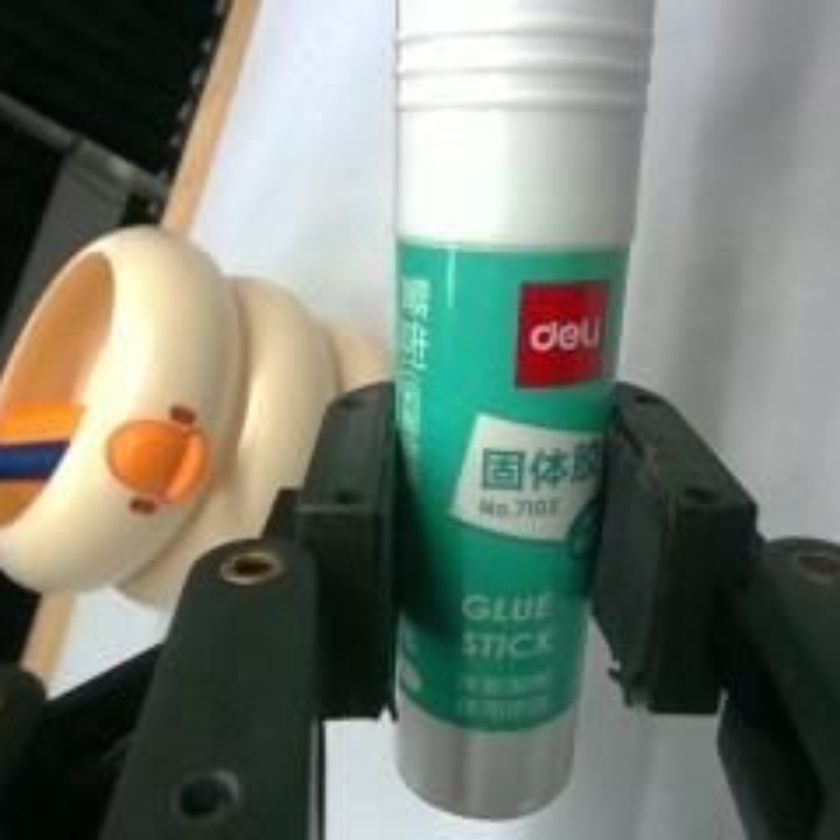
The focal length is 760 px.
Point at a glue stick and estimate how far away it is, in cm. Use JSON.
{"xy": [519, 106], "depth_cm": 7.5}
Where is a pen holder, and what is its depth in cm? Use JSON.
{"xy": [180, 369], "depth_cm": 17.7}
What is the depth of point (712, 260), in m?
0.188
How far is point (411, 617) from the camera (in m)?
0.096
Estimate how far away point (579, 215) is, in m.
0.079
